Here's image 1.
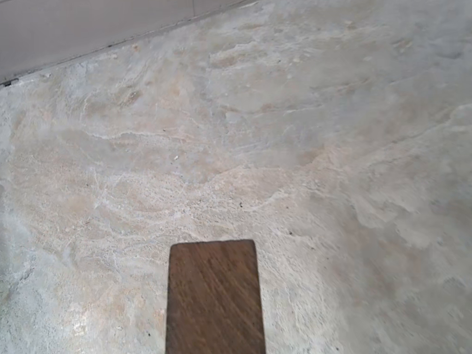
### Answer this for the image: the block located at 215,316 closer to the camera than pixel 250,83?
yep

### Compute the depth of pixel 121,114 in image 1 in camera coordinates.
approximately 37.7 cm

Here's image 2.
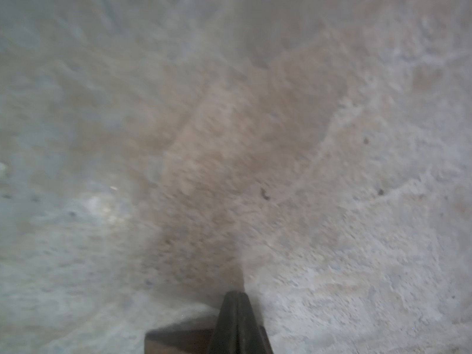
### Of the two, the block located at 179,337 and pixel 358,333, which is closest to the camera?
the block located at 179,337

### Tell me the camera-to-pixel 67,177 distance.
approximately 6.6 cm

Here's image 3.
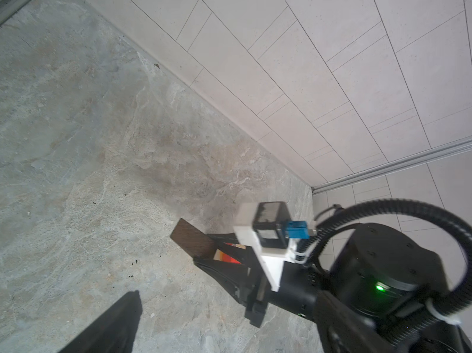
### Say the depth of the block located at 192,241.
approximately 25.6 cm

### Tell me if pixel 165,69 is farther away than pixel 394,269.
yep

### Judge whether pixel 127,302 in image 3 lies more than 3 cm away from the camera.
yep

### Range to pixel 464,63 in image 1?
approximately 41.7 cm

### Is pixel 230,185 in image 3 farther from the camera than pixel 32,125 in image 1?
yep

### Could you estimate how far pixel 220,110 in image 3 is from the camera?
approximately 74.0 cm

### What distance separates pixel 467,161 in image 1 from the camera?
approximately 35.7 cm

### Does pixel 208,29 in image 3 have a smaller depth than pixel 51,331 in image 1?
nope

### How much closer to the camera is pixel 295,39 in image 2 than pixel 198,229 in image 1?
24.6 cm

